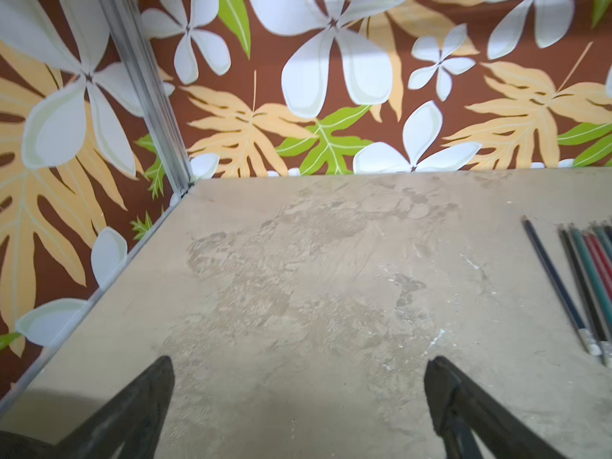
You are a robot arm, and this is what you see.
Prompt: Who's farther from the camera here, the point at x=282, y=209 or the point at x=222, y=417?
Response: point at x=282, y=209

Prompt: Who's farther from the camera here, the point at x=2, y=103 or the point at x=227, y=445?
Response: point at x=2, y=103

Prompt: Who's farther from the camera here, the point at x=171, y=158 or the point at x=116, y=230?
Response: point at x=171, y=158

